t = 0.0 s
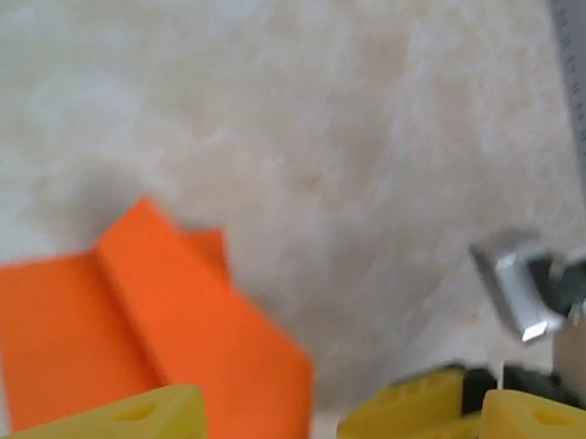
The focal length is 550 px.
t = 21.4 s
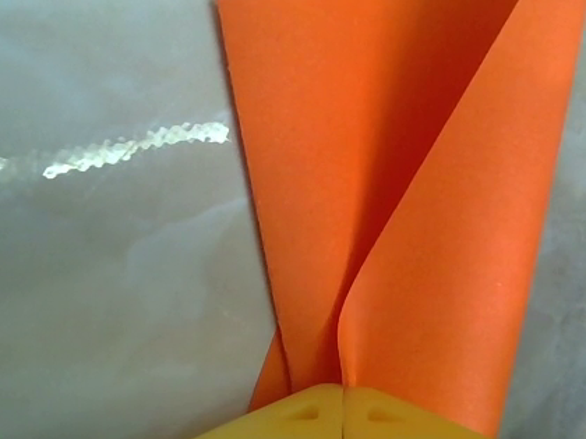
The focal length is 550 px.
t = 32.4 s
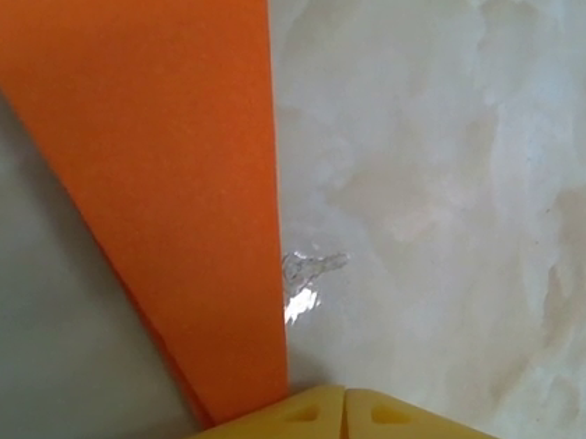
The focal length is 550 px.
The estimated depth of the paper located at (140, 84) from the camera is 6.8 cm.
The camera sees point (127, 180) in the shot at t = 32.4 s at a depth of 6.9 cm.
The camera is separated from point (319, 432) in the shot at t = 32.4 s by 7.3 cm.
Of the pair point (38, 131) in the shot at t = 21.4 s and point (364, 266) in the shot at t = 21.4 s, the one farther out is point (364, 266) in the shot at t = 21.4 s.
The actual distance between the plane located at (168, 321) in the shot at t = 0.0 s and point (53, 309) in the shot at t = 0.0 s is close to 3.9 cm.
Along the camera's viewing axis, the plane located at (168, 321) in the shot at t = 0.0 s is 20.3 cm out.
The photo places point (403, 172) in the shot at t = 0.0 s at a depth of 34.3 cm.
